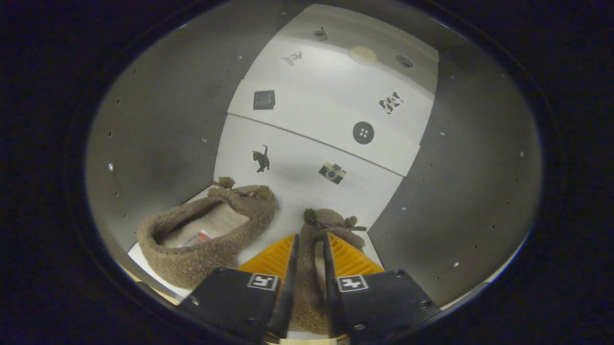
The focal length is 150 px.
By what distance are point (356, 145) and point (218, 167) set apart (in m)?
0.247

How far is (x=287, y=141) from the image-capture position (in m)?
0.235

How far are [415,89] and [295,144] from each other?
0.874 ft

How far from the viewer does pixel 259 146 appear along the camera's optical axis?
23.8 centimetres

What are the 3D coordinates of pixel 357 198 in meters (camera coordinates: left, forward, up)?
(-0.081, 0.263, -0.049)

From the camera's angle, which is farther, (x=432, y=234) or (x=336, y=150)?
(x=336, y=150)

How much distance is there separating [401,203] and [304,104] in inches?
9.80

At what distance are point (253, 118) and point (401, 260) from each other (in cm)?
34.4

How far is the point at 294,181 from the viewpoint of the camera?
10.02 inches

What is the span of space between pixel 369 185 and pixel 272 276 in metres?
0.230

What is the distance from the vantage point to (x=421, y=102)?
208 mm

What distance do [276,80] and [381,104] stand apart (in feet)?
0.592

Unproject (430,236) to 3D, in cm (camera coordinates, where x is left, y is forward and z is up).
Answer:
(-15.6, 13.8, -9.4)

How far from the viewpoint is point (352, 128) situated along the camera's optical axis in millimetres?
228

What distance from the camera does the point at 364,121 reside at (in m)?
0.225

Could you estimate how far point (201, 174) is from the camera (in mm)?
215

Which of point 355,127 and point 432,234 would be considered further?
point 355,127

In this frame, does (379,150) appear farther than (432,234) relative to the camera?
Yes

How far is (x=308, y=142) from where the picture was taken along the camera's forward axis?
23.6 cm

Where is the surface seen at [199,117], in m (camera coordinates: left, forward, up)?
(0.151, 0.153, 0.088)

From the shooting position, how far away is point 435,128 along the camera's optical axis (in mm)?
194
